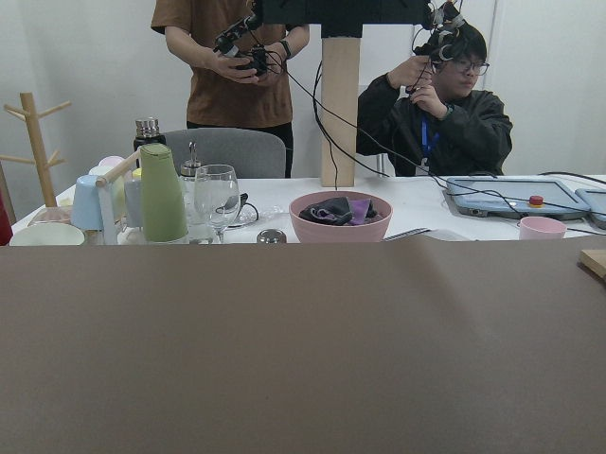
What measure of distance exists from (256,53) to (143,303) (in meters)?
1.063

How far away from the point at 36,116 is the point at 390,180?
930 mm

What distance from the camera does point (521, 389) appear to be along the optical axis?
391 mm

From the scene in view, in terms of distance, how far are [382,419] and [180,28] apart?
142.7 centimetres

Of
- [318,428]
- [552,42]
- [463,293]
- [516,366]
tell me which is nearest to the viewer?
[318,428]

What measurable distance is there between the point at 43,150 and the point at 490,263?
952 millimetres

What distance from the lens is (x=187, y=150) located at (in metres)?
1.360

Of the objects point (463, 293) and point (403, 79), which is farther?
point (403, 79)

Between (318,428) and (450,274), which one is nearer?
(318,428)

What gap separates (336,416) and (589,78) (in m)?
2.889

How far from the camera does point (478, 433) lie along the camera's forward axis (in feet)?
1.138

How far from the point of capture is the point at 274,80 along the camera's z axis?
4.835ft

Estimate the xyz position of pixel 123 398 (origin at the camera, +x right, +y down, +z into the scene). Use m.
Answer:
(-0.156, 0.147, 0.382)

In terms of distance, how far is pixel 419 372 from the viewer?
1.350ft

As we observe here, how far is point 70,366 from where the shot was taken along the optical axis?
1.377ft

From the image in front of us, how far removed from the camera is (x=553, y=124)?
261.7cm

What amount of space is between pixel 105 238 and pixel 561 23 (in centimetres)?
266.3

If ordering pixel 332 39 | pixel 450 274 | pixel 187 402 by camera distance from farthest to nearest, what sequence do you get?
pixel 332 39 > pixel 450 274 > pixel 187 402

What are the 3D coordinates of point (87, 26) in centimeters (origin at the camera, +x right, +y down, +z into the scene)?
(-110.5, -103.9, 224.4)

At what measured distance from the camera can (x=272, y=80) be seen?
57.87 inches

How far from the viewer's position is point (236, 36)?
125.2 centimetres

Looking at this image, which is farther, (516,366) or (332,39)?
(332,39)

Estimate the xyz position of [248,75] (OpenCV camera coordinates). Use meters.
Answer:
(-0.173, -0.486, 1.384)
